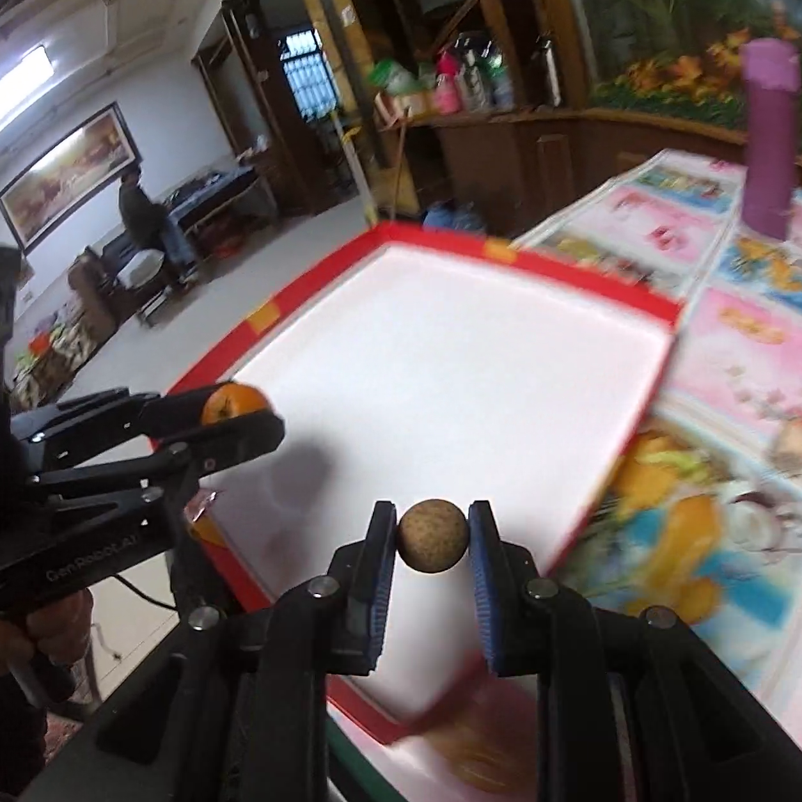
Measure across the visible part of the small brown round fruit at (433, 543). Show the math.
Actual size ≈ 2.3 cm
Opposite edges: (433, 499), (433, 573)
Size in pixels = 573 - 499 = 74 px
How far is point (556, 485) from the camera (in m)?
0.165
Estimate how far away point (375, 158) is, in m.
1.802
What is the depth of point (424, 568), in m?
0.112
